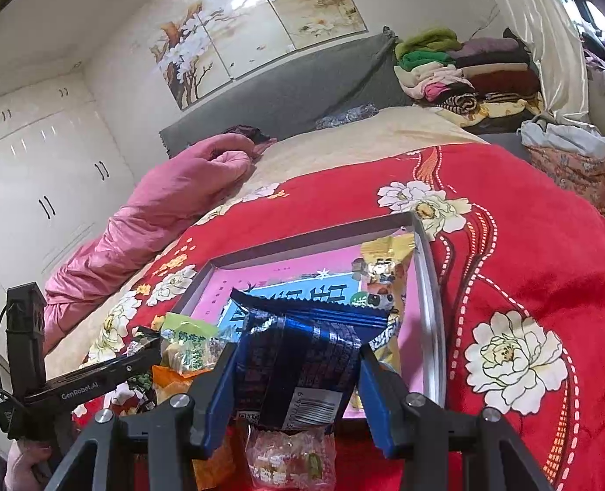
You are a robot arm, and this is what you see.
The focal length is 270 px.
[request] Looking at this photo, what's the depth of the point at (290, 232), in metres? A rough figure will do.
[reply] 0.44 metres
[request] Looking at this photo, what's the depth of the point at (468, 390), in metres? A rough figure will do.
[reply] 0.14 metres
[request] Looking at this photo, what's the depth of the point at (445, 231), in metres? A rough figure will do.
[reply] 0.27 metres
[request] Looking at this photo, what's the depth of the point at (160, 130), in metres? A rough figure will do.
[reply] 2.27 metres
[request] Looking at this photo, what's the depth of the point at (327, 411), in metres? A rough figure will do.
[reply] 0.10 metres
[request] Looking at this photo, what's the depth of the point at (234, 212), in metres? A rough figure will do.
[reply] 0.63 metres
